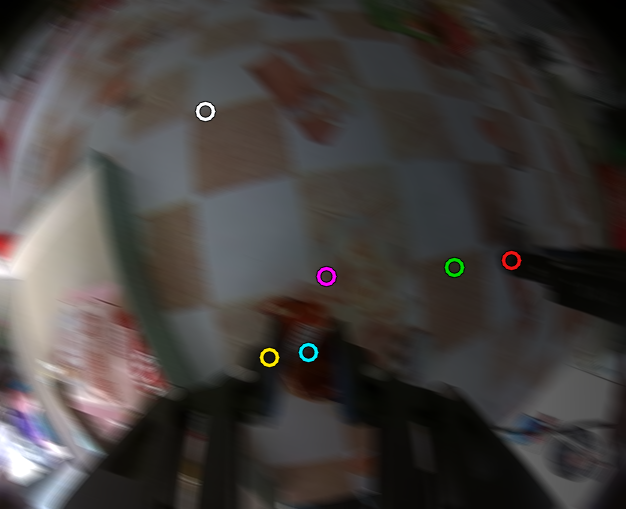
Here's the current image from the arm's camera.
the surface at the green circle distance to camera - 14.1 cm
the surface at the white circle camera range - 13.0 cm
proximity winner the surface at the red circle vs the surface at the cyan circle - the surface at the cyan circle
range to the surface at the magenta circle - 13.6 cm
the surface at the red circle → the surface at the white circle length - 24.8 cm
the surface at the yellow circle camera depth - 8.7 cm
